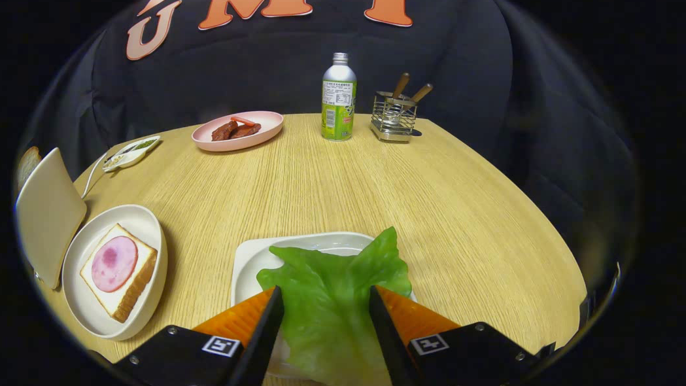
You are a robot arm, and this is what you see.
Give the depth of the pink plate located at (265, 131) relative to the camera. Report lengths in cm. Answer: 36.2 cm or so.
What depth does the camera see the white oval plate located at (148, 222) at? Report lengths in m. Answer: Close to 0.160 m.
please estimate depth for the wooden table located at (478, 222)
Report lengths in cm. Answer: The depth is 23.4 cm.
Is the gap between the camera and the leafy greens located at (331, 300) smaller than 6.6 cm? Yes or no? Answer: No
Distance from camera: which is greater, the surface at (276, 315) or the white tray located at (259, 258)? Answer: Farther: the white tray located at (259, 258)
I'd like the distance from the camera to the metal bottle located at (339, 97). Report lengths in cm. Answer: Close to 34.8 cm.
